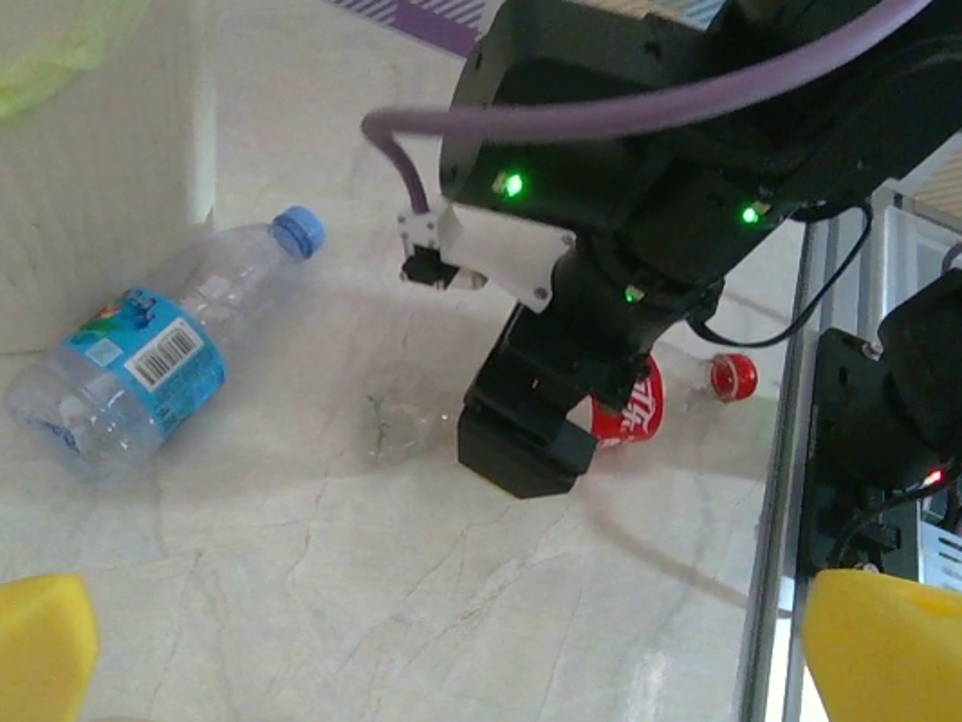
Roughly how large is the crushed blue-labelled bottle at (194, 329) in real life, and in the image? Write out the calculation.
Real size ≈ 19.2 cm
Edge pixels: (50, 444), (323, 228)
Size in pixels = √((323 − 50)² + (444 − 228)²) = 348 px
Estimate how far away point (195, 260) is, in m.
0.436
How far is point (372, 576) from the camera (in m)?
0.366
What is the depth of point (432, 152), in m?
0.562
